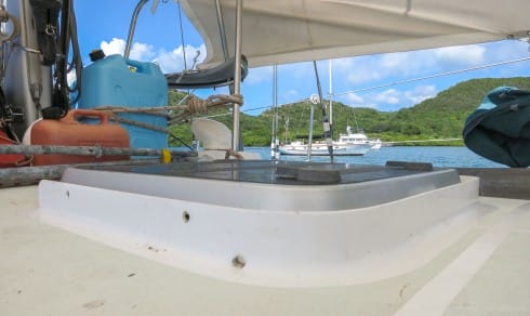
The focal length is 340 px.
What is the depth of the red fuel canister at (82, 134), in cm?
126.5
